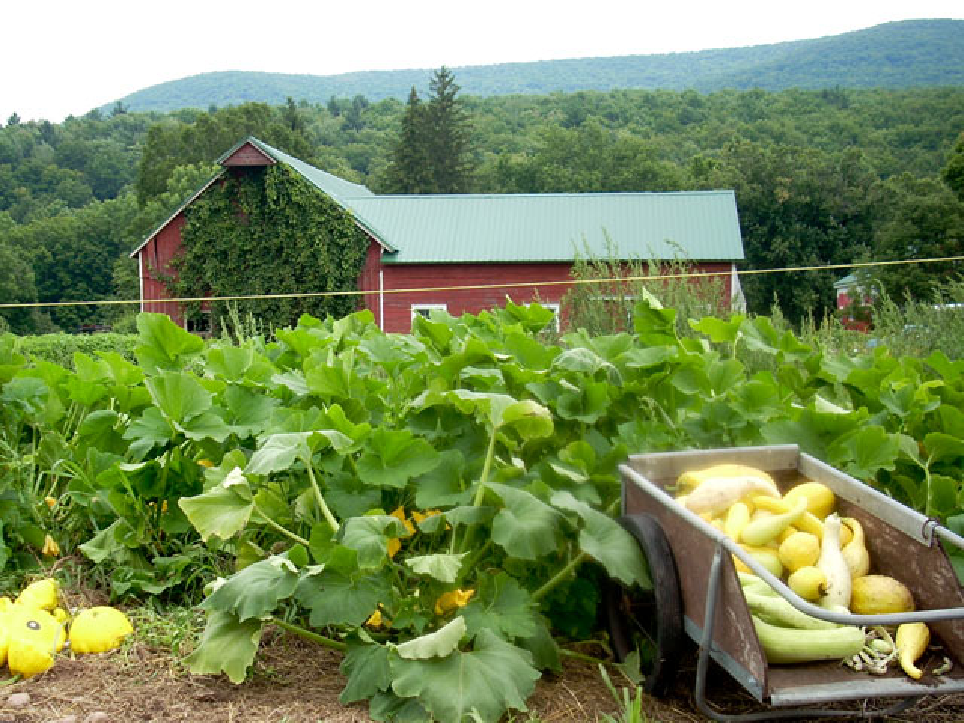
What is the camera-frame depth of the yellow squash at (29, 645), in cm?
238.4
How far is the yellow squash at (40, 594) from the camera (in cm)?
261.7
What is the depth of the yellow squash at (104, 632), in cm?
249.0
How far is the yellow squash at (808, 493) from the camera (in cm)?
235.9
